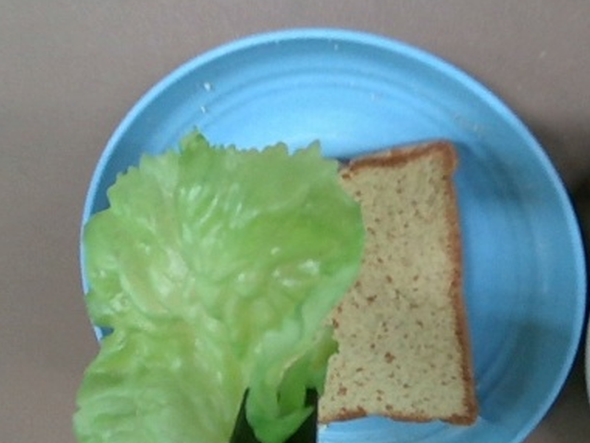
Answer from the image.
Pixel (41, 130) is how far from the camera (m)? 0.28
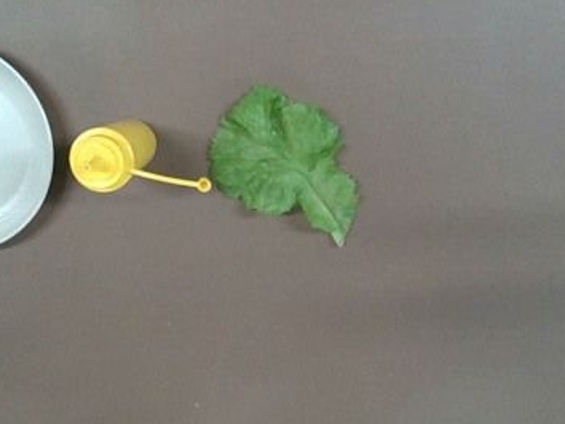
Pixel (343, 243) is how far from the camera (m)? 0.62
